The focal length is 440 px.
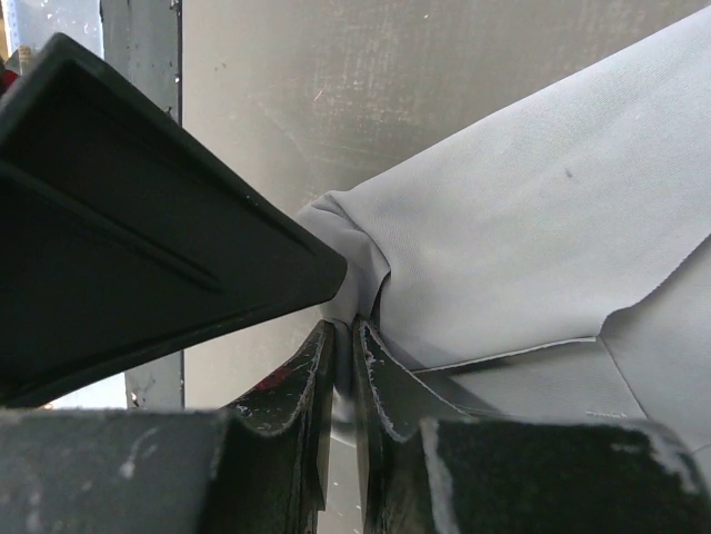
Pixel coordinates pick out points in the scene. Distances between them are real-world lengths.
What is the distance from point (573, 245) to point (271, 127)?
13.1 cm

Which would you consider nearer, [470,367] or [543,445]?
[543,445]

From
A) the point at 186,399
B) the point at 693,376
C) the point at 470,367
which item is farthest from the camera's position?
the point at 186,399

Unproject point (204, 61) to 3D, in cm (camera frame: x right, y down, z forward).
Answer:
(-7.5, -10.5, 21.7)

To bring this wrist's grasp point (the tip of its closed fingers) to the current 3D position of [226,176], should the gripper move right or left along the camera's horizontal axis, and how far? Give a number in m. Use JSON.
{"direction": "left", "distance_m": 0.025}

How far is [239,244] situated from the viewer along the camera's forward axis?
10.4cm

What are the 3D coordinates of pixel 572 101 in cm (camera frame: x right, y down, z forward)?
(4.7, -3.7, 9.4)

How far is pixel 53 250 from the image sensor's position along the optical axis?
82 mm

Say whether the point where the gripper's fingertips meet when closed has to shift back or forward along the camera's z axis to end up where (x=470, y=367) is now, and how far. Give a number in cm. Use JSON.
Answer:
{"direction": "back", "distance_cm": 2.6}

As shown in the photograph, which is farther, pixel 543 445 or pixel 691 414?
pixel 691 414

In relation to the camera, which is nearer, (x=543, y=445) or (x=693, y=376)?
(x=543, y=445)

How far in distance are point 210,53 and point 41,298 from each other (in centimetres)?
17.1

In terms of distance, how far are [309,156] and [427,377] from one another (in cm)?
9.2

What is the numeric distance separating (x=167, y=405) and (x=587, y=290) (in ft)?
1.033

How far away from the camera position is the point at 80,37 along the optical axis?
0.341 metres

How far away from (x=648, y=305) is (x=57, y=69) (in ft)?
0.395

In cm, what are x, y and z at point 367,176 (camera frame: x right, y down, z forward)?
(0.4, -3.2, 14.6)

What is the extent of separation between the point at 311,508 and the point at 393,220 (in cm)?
8.2

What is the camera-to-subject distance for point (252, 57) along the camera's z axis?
18.5cm

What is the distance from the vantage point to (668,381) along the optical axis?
9.0cm

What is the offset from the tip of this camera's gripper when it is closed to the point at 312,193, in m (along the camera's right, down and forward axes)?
(-0.013, -0.050, 0.019)

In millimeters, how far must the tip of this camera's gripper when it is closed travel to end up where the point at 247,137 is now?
104

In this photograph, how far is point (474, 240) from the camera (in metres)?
0.113

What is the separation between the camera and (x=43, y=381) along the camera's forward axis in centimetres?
7.9

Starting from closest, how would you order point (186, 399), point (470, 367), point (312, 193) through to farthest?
point (470, 367), point (312, 193), point (186, 399)

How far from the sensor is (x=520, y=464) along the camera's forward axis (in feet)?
0.104

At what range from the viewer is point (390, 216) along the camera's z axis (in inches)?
5.18
